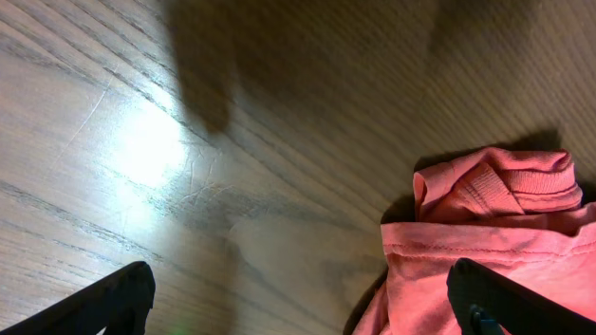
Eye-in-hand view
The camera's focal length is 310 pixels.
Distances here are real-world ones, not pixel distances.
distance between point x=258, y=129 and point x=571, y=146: 18.2cm
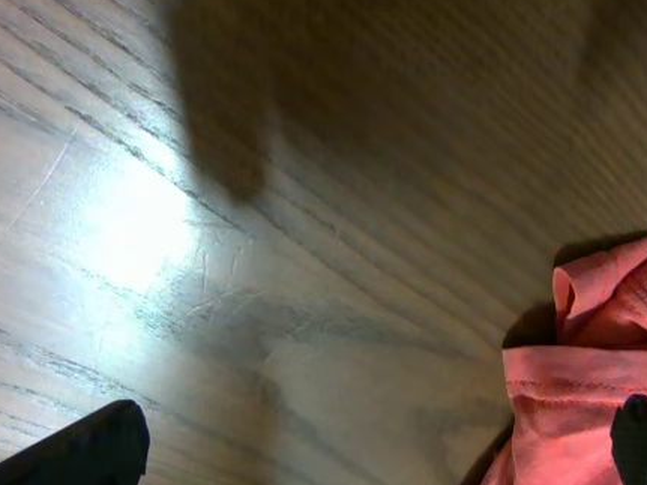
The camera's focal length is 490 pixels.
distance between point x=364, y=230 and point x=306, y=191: 2.2cm
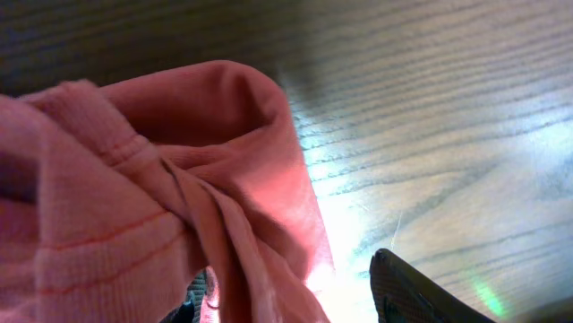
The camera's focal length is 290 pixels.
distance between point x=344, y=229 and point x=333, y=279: 3.7cm
